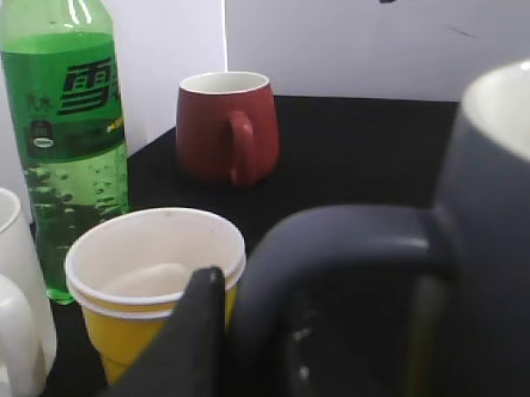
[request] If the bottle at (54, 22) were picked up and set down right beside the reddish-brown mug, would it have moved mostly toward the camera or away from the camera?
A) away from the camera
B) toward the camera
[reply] A)
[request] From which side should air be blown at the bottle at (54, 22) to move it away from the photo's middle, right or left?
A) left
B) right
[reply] B)
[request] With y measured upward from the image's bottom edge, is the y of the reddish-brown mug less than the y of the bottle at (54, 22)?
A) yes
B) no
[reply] A)
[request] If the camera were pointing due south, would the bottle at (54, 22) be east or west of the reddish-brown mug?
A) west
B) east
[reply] B)
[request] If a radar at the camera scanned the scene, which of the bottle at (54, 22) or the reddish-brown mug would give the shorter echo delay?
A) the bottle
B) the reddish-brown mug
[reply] A)
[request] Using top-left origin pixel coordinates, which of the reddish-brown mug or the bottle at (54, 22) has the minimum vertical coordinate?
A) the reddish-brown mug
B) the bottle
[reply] B)
